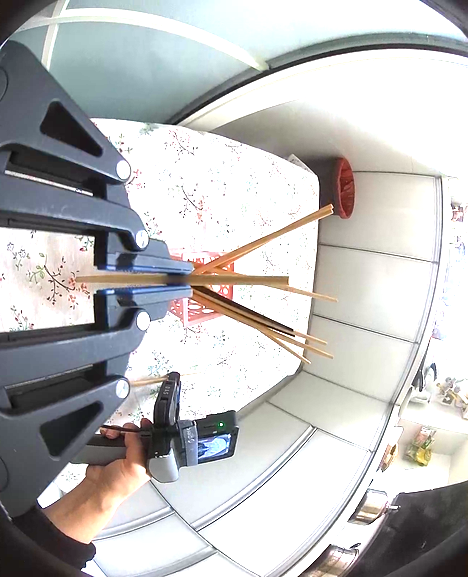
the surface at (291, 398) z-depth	1.074m.
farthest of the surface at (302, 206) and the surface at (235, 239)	The surface at (302, 206).
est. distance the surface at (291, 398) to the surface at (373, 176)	1.229m.
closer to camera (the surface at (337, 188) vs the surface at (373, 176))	The surface at (337, 188).
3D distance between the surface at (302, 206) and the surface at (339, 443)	0.991m.
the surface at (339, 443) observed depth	0.727m.
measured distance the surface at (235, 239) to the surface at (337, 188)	0.570m.
